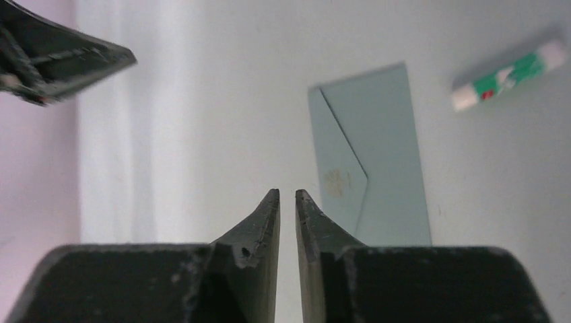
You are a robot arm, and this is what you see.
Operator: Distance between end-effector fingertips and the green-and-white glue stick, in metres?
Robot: 0.228 m
